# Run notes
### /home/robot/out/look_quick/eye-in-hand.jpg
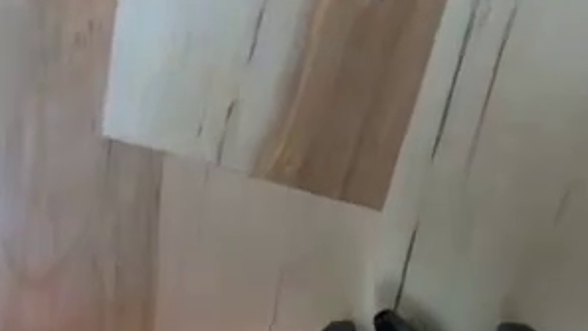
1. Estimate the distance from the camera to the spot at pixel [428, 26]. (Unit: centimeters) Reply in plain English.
Around 9.0 cm.
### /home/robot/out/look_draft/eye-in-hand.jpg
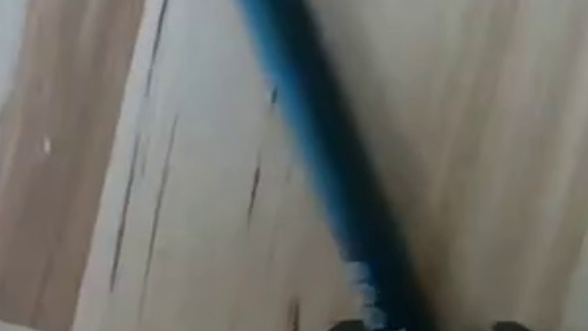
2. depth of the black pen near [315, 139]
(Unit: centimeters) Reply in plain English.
Estimated at 10.5 cm.
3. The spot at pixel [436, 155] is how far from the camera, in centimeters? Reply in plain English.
Approximately 10.4 cm.
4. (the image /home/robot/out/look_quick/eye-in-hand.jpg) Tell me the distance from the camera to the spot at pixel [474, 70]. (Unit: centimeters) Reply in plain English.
I'd say 9.1 cm.
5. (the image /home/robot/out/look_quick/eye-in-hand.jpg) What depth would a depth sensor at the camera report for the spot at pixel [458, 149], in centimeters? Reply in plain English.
I'd estimate 9.4 cm.
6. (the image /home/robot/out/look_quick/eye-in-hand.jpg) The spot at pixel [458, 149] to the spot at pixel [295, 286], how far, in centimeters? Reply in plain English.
Looks like 3.4 cm.
